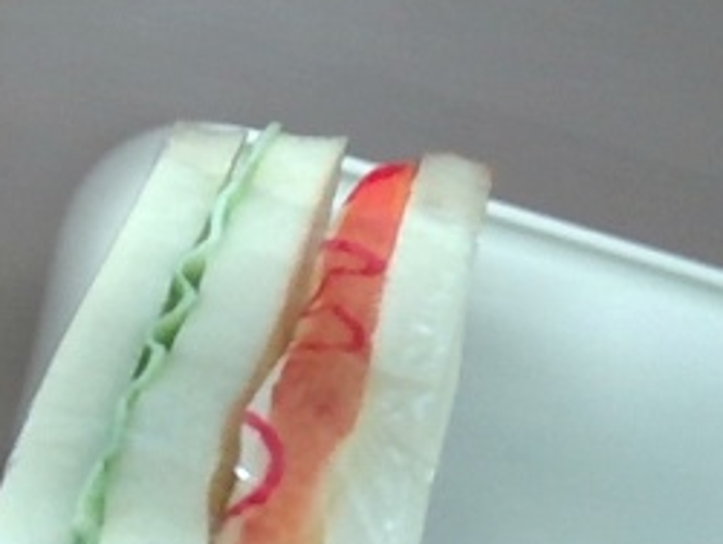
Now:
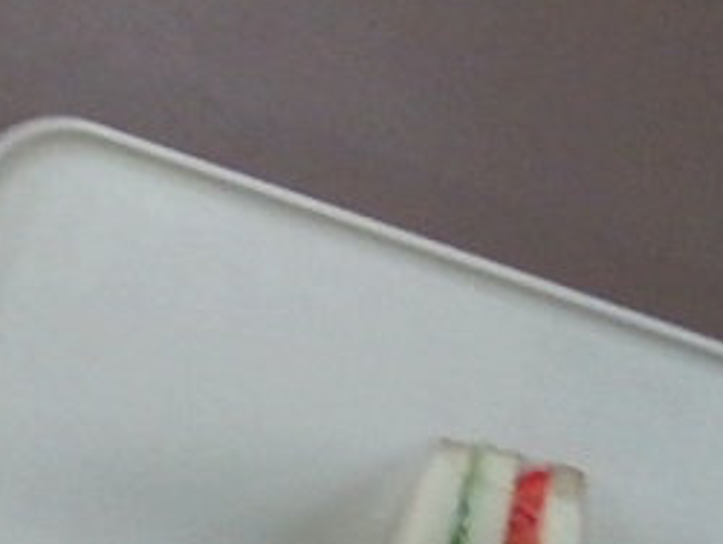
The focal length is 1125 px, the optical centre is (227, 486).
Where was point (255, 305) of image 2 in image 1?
[512, 364]
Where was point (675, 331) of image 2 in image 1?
out of view
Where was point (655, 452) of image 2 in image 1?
out of view
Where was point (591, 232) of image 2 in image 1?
out of view
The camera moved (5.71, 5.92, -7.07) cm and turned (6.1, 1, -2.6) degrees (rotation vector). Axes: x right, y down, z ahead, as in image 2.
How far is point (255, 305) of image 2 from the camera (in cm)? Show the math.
Match in image 1: (512, 364)
Lens distortion: small
Without the rotation = (512, 364) rotated by (-6.1, -1, 2.6) degrees = (492, 497)
Parallax in x = 492 - 255 = 237 px
Pixels from centre = 492 - 227 = 265 px
Depth = (focal length × move right - pixels from centre × move ahead) / parallax = (1125 × 5.71 - 265 × (-7.07)) / 237 = (6423.75 - (-1873.55)) / 237 = 8297.3 / 237 = 35.0 cm
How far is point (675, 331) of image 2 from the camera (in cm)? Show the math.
Match in image 1: out of view, so can't triangulate
Estimated depth ≈ 33.9 cm
